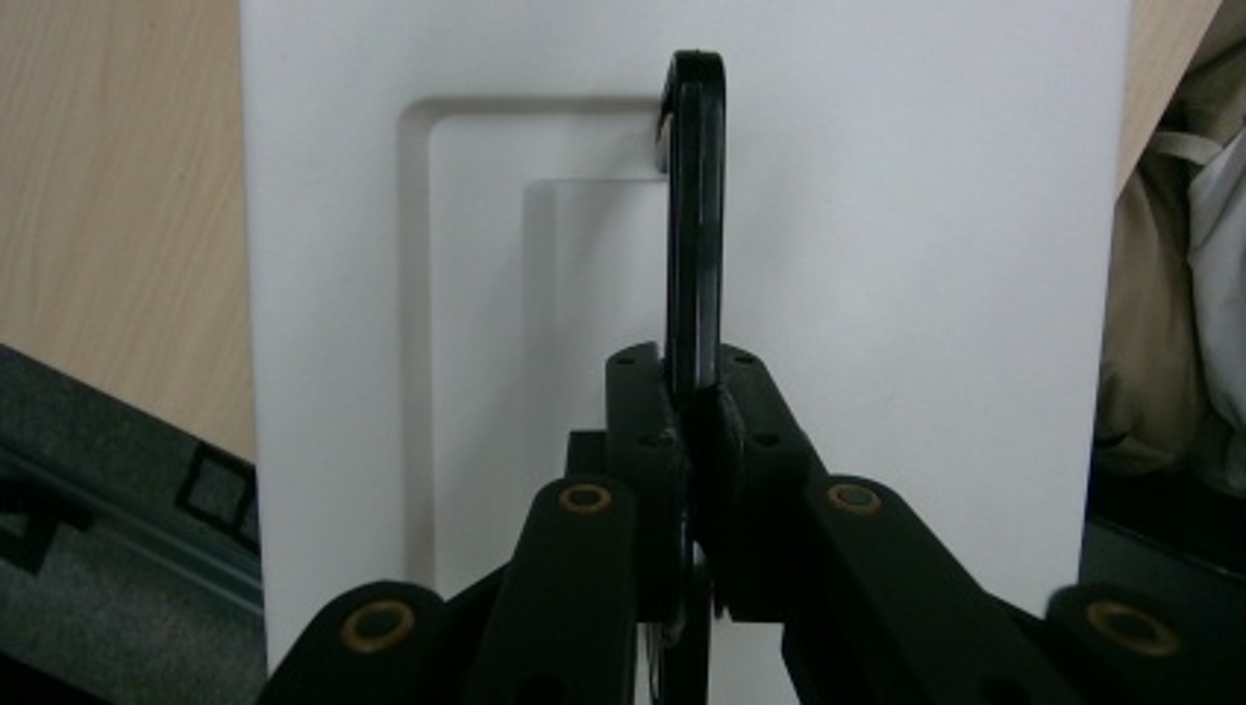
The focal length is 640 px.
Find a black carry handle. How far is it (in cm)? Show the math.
Pixel: (694, 95)
Edge pixels: (690, 51), (690, 400)
Size in the image = 400 - 51 = 349 px
Real size ≈ 5.0 cm
Distance = focal length × real size / size in the image = 640 × 5.0 / 349 = 9.2 cm
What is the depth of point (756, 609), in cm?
8.3
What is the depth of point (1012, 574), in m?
0.19
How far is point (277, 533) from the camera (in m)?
0.17
